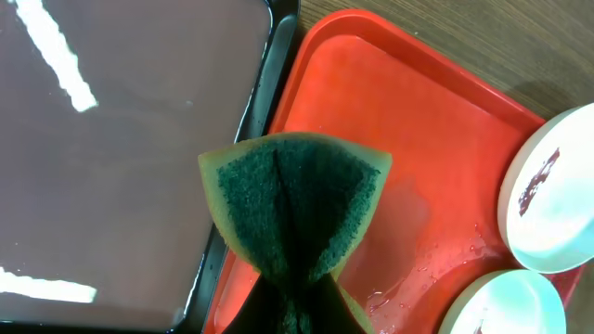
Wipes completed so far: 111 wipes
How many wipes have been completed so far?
So far, 111 wipes have been completed.

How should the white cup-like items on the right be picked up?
Grip them gently by the sides and keep them level in case there is liquid inside.

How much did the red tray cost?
The photo can't tell us what the red tray cost.

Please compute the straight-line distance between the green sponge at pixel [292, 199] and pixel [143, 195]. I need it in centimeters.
15.6

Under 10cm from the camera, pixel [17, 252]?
No.

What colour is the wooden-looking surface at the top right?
Brown

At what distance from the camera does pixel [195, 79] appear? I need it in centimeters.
20.0

